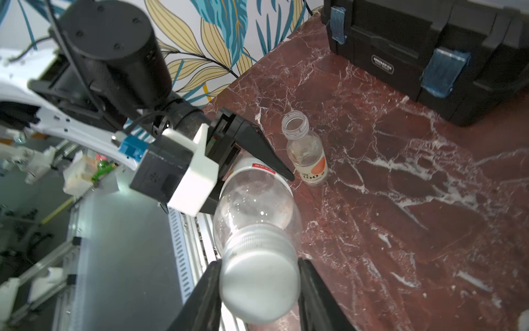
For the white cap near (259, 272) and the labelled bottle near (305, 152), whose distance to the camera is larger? The labelled bottle
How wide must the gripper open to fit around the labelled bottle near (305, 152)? 6 centimetres
